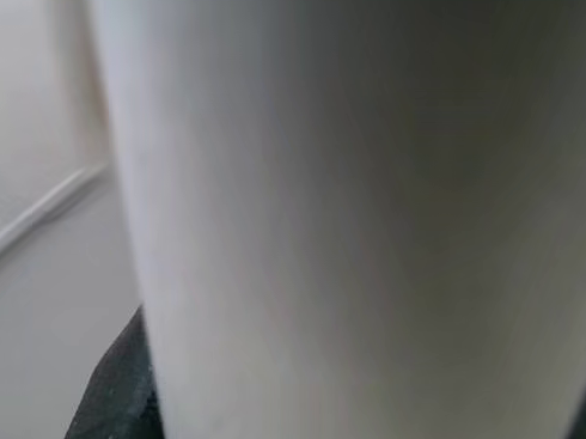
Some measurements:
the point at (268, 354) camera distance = 0.05 m
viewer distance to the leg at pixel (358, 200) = 0.04 m
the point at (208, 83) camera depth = 0.04 m
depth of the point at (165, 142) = 0.05 m
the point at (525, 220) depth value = 0.05 m
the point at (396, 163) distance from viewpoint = 0.04 m
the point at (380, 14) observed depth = 0.04 m
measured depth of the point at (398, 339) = 0.05 m
